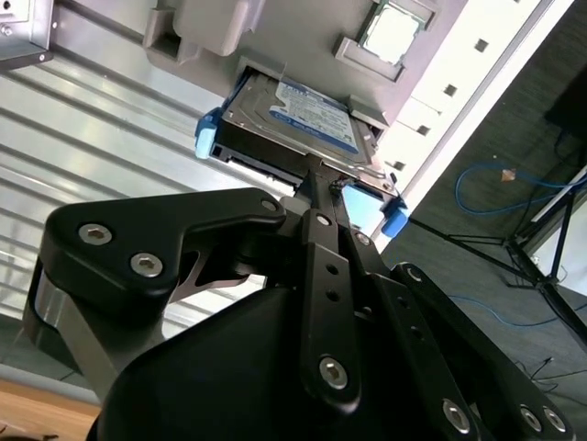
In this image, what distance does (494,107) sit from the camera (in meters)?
1.10

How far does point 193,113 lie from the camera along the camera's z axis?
1.090ft

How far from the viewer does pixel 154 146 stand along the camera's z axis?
0.35 meters

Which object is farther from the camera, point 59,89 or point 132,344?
point 59,89

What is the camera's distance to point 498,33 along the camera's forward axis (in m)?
0.29

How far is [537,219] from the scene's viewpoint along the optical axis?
103.8 cm

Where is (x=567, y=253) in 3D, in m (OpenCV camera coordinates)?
(0.928, 0.116, 1.211)

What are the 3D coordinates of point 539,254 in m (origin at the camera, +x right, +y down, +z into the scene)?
(0.838, 0.120, 1.217)

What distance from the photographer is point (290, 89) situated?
272mm

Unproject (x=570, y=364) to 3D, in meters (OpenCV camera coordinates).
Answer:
(1.338, 0.701, 1.730)

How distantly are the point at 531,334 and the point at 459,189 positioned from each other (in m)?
0.89

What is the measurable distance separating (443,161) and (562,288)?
1388 millimetres

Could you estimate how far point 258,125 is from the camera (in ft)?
0.61

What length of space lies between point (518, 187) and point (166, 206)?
140.4cm

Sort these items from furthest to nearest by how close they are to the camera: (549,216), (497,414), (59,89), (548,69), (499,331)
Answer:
(499,331), (549,216), (548,69), (59,89), (497,414)

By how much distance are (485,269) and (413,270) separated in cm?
151.3

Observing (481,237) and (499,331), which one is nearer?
(481,237)

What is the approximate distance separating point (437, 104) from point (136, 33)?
0.867 ft

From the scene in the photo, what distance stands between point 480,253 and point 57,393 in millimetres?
1225

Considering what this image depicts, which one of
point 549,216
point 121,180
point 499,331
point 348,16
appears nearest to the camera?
point 348,16

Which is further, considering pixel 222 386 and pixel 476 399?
pixel 476 399

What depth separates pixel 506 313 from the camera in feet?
5.12

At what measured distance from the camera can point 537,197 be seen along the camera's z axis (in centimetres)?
125.0
